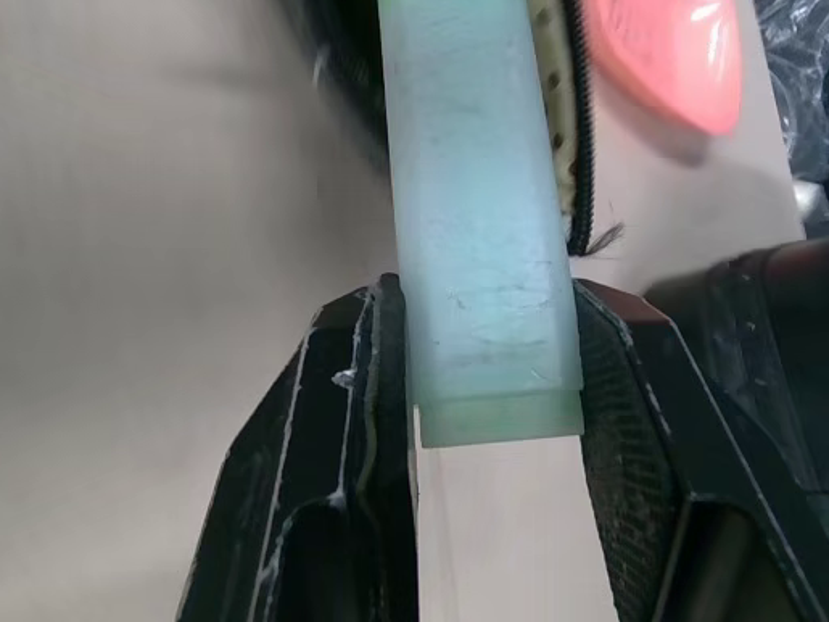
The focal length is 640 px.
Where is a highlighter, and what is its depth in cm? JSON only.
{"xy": [472, 155], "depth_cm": 9.2}
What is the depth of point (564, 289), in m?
0.087
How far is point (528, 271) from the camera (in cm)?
8.7
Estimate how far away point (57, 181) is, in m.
0.176
